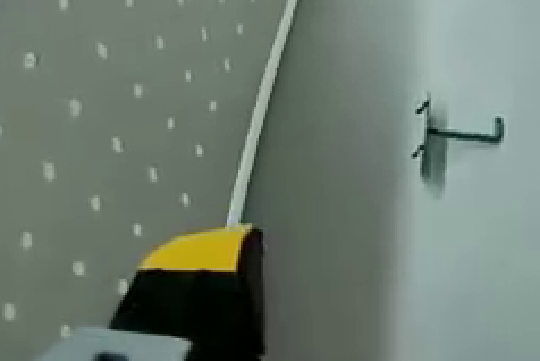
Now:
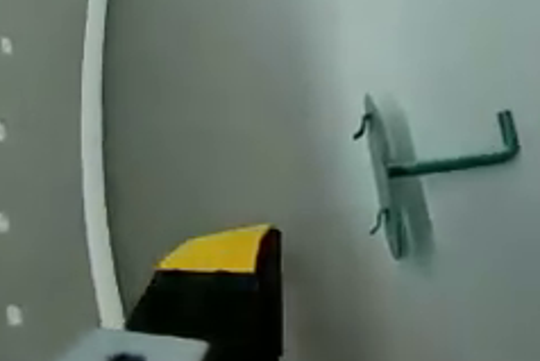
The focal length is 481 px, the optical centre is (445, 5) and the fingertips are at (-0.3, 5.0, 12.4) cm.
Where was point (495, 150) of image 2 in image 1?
[490, 134]
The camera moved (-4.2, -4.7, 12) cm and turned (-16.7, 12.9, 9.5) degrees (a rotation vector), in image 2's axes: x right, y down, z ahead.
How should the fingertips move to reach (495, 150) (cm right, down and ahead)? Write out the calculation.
In image 1: (490, 134)
Lens distortion: small
With the camera's turn undone = (490, 134) rotated by (16.7, -12.9, -9.5) degrees = (390, -9)
Parallax in y = -9 − 150 = -159 px
Pixels from centre = -9 − 5 = -14 px
Depth = (focal length × move down − pixels from centre × move ahead) / parallax = (481 × (-4.7) − (-14) × 12) / (-159) = (-2260.7 − (-168)) / (-159) = -2092.7 / (-159) = 13.2 cm
Right of the camera ≈ 1.4 cm
Down from the camera ≈ 4.1 cm
From the fingertips = (right, down, depth) − fingertips = (1.4, 4.1, 13.2) − (-0.3, 5.0, 12.4) = (1.7, -0.9, 0.8) cm
Between the fingers? maybe
